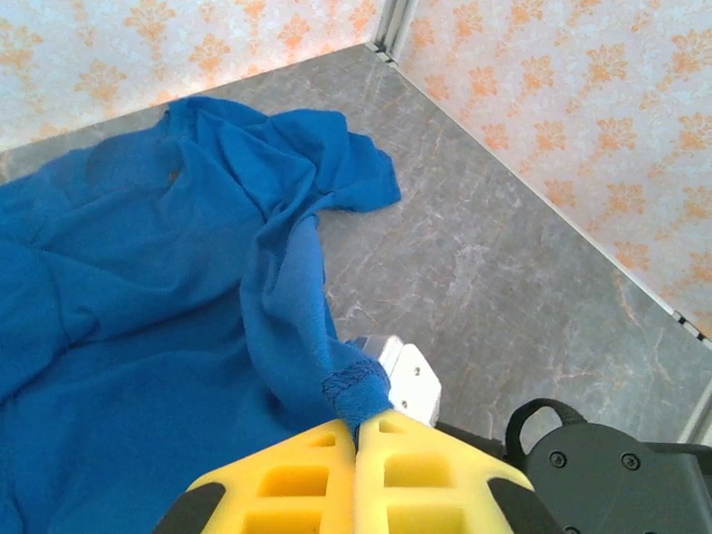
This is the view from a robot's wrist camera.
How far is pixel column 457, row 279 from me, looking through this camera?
The camera sees pixel column 457, row 279 at a depth of 20.6 in.

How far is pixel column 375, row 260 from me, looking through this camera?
The camera sees pixel column 375, row 260 at a depth of 20.1 in.

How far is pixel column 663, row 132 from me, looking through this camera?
The camera sees pixel column 663, row 132 at a depth of 21.9 in.

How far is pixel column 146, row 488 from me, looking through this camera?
The camera sees pixel column 146, row 488 at a depth of 12.9 in.

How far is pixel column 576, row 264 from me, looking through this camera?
The camera sees pixel column 576, row 264 at a depth of 23.0 in.

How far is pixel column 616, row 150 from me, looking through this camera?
The camera sees pixel column 616, row 150 at a depth of 23.9 in.

